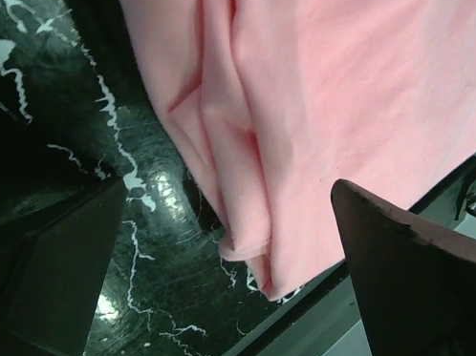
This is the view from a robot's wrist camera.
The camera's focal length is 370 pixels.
### How much farther forward along the approach axis is the pink cloth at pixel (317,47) than the fingertips?
A: 1.9 centimetres
B: 4.2 centimetres
B

### to reach the pink cloth do the jaws go right?
A: No
B: Yes
B

